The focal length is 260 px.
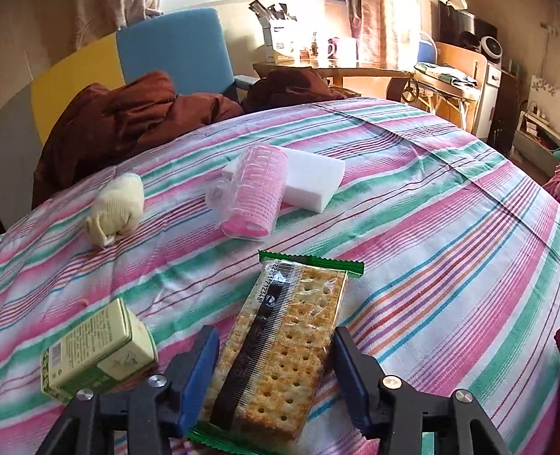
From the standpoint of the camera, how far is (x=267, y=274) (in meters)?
0.133

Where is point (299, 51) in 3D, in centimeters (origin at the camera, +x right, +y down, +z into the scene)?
(9.5, -84.1, 101.0)

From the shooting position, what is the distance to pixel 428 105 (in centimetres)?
129.6

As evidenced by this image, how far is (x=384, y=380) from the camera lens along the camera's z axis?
6.9 cm

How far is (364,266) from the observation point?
0.156 m

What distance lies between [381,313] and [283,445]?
8.6cm

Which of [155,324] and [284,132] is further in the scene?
[284,132]

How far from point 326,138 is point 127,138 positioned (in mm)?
290

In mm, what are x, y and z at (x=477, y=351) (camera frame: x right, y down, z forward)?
(114, 65, 101)

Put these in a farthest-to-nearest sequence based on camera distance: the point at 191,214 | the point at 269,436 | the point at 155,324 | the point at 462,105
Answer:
the point at 462,105 → the point at 191,214 → the point at 155,324 → the point at 269,436

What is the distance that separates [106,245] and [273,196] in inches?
6.37

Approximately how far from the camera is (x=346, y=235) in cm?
17.9

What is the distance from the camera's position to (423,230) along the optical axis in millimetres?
179

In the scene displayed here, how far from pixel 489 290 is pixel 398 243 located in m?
0.078

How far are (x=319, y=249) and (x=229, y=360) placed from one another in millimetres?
96

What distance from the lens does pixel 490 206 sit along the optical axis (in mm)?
200

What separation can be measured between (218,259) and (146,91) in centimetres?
32.0

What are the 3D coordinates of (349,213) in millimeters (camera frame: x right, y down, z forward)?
(54, -12, 199)

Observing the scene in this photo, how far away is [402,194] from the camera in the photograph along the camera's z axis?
214mm

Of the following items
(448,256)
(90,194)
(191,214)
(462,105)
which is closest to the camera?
(448,256)

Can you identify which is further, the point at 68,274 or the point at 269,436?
the point at 68,274

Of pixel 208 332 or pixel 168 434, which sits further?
pixel 208 332

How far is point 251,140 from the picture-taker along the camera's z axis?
32.9 centimetres
